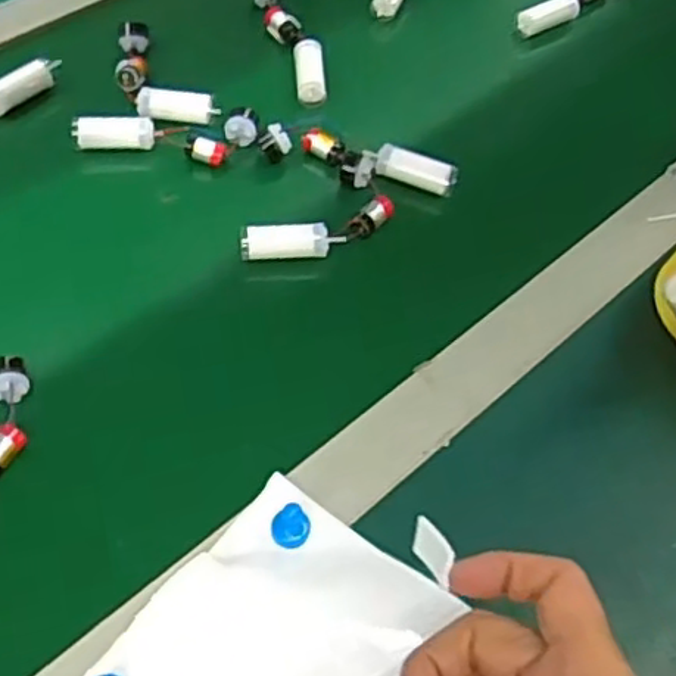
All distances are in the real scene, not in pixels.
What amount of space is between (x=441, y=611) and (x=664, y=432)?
0.165m

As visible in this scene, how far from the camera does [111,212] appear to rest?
1.854 ft

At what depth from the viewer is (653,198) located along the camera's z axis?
58.5 cm

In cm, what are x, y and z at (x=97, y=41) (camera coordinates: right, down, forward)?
(-17.7, -21.8, 63.9)

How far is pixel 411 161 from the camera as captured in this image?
22.70 inches

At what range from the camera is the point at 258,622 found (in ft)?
1.337

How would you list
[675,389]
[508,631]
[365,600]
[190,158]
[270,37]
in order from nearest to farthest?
[508,631] < [365,600] < [675,389] < [190,158] < [270,37]

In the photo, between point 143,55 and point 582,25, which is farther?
point 582,25

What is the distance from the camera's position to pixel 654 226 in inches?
22.01

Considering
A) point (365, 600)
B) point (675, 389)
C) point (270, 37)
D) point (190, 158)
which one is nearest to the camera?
point (365, 600)

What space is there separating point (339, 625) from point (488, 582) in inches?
3.92

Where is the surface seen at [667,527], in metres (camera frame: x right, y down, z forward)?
(0.166, 0.095, 0.459)

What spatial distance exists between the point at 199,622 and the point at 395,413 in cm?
14.8

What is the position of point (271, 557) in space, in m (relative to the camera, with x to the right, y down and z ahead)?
(-0.032, 0.104, 0.426)

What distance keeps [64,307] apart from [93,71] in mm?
197

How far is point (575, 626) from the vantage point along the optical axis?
0.311 metres

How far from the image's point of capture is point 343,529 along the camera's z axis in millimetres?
433

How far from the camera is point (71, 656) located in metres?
0.389

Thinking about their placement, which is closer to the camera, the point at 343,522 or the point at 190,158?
the point at 343,522

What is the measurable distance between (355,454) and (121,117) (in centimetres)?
28.4

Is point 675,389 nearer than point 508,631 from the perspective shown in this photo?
No

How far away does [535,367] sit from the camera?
1.641 feet

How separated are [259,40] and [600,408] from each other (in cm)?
37.5
